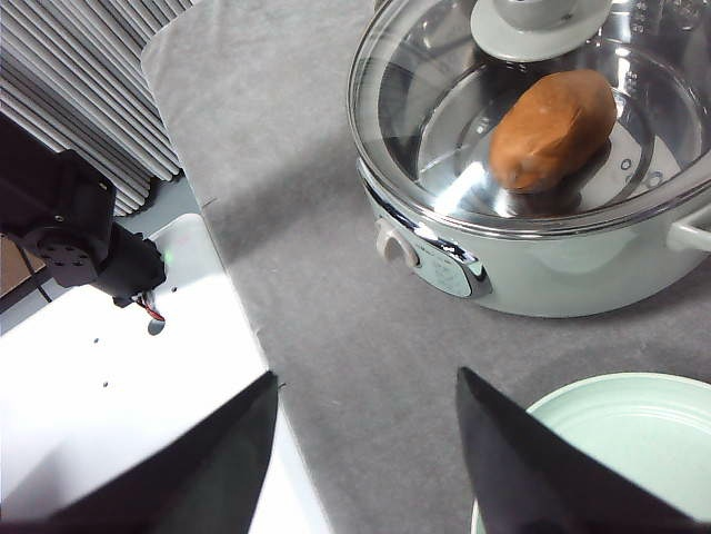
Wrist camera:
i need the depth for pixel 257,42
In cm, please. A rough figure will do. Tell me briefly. From the lens, pixel 257,42 is about 61 cm away.
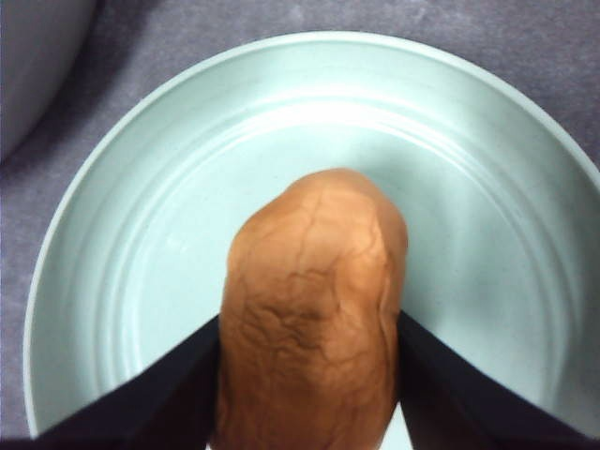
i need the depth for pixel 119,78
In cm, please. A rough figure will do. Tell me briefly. From the lens, pixel 119,78 is about 19 cm away.
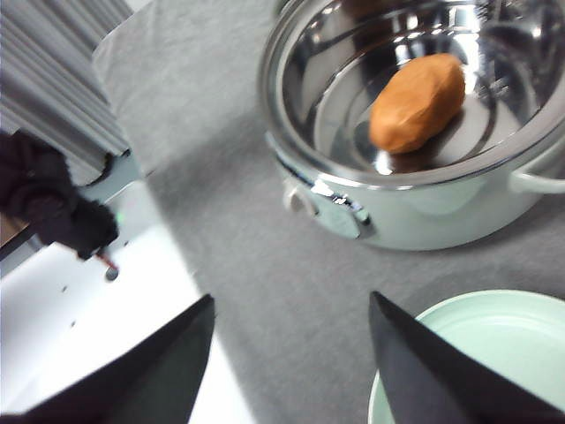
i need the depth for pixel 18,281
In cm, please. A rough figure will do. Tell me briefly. From the lens, pixel 18,281 is about 52 cm away.
